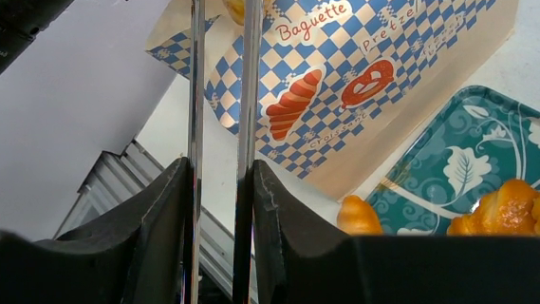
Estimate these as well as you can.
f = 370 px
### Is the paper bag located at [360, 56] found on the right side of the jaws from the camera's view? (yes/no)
yes

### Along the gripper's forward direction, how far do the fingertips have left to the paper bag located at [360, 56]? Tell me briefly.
Looks like 13.3 cm.

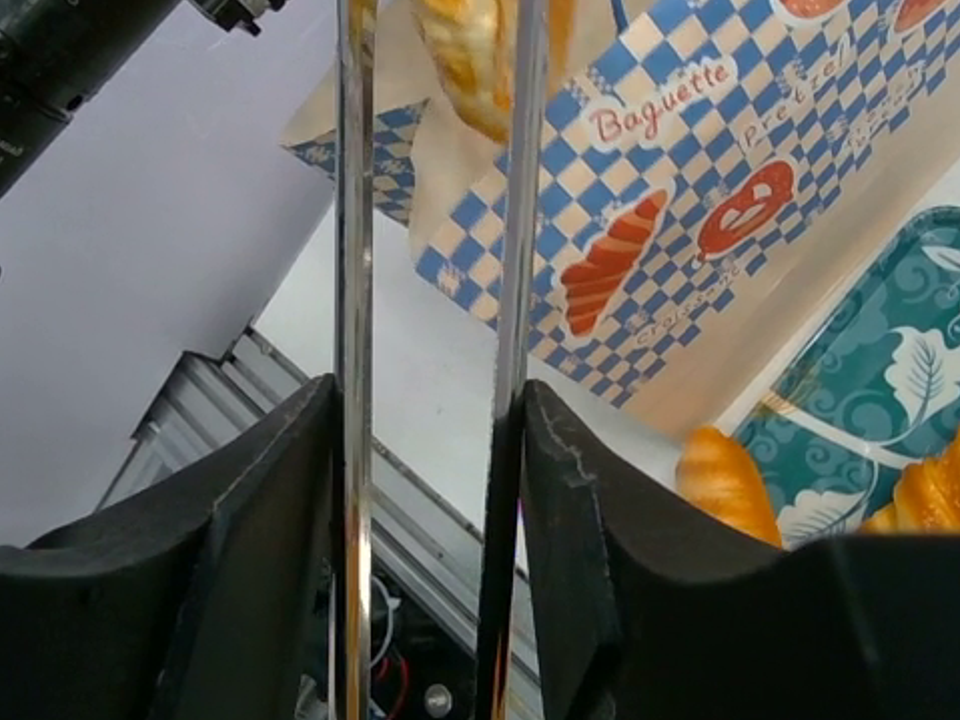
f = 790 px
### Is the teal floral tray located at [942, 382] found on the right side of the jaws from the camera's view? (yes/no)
yes

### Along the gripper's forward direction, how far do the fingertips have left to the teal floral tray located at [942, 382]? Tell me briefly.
Looks like 15.4 cm.

